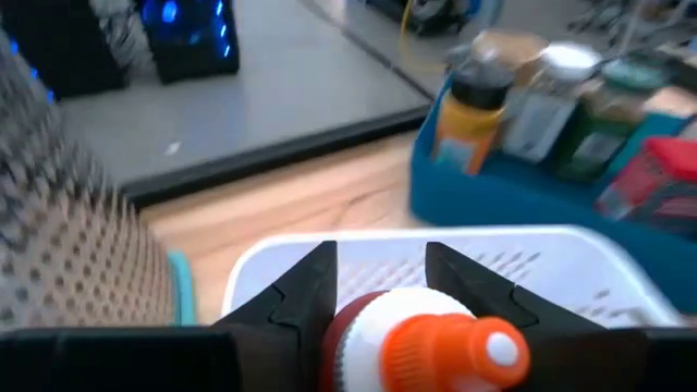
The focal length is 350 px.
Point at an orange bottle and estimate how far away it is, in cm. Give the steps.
Position in the image: (471, 114)
Edges: (441, 106), (499, 124)
Apparent span = sqrt((499 - 441)**2 + (124 - 106)**2) = 61 px
Physical span ~ 4.7 cm
Distance from the camera = focal length * physical span / apparent span = 350 * 4.7 / 61 = 27.0 cm
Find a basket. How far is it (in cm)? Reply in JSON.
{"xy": [560, 260], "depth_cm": 18.9}
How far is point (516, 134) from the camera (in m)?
0.348
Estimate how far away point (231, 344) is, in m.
0.036
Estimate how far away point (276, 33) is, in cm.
264.0
